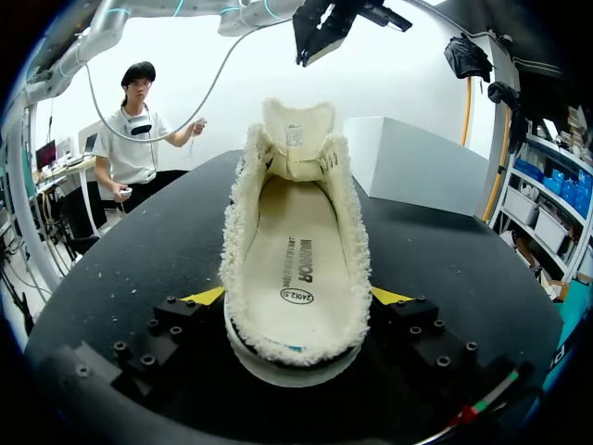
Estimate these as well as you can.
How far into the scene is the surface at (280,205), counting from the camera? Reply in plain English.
Depth: 180 mm.

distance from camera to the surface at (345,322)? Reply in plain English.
It's 78 mm away.

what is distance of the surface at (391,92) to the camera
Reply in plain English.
Roughly 1113 mm.

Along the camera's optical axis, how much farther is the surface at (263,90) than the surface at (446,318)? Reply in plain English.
By about 1060 mm.

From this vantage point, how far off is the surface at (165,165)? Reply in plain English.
Maybe 1327 mm.

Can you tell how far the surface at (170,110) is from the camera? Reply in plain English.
Estimated at 1158 mm.

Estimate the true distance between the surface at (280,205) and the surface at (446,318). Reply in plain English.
Around 178 mm.

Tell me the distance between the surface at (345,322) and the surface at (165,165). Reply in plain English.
Just about 1768 mm.

